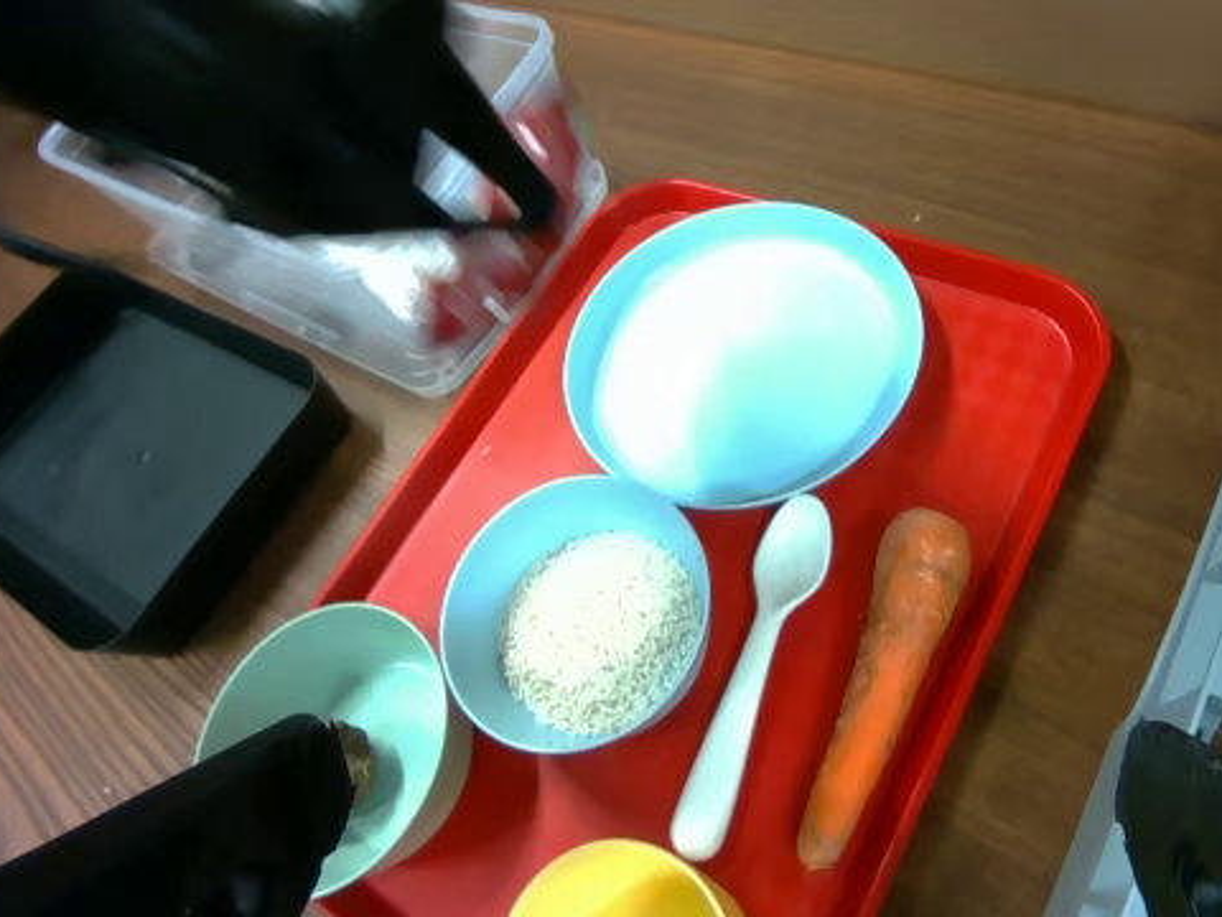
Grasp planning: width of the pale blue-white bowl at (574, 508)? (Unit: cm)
Approximately 11.5 cm.
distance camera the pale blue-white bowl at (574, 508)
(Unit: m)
Approximately 0.380 m.
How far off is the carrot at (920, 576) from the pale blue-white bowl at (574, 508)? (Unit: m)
Approximately 0.158 m.
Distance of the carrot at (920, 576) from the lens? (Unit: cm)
Approximately 32.6 cm.
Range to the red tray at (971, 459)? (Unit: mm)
Approximately 382 mm.
